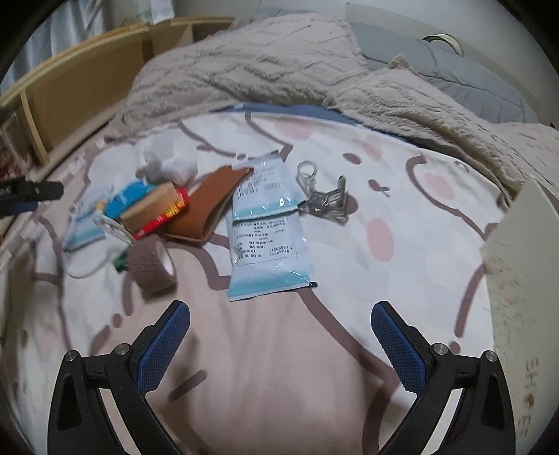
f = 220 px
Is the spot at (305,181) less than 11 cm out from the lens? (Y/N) N.
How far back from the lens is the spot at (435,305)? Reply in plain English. The depth is 13.6 cm.
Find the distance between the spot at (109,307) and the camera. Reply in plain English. Approximately 13.4 cm.
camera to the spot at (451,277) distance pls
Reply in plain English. I'd say 15.0 cm.
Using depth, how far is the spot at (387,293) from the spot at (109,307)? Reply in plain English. Just about 22.9 cm.
